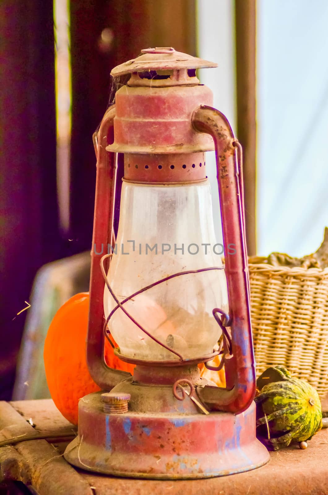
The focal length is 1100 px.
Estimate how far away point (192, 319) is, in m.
0.896
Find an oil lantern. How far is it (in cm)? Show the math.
Pixel: (169, 285)
Opposite edges: (166, 47), (169, 478)
Apparent size = sqrt((169 - 166)**2 + (478 - 47)**2) = 431 px
True size ~ 35.1 cm
Distance = focal length * true size / apparent size = 1100 * 35.1 / 431 = 89.6 cm
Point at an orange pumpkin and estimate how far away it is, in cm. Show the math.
Pixel: (75, 360)
Opposite edges: (45, 350), (223, 385)
Apparent size = sqrt((223 - 45)**2 + (385 - 350)**2) = 181 px
True size ~ 17.3 cm
Distance = focal length * true size / apparent size = 1100 * 17.3 / 181 = 105.1 cm
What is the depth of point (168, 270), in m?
0.895
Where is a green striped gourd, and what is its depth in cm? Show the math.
Pixel: (285, 409)
Opposite edges: (278, 366), (291, 441)
Apparent size = sqrt((291 - 278)**2 + (441 - 366)**2) = 76 px
True size ~ 6.6 cm
Distance = focal length * true size / apparent size = 1100 * 6.6 / 76 = 95.5 cm
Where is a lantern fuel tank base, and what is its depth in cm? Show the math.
Pixel: (164, 442)
Opposite edges: (73, 441), (265, 448)
Apparent size = sqrt((265 - 73)**2 + (448 - 441)**2) = 192 px
True size ~ 15.4 cm
Distance = focal length * true size / apparent size = 1100 * 15.4 / 192 = 88.2 cm
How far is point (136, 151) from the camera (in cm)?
88.3
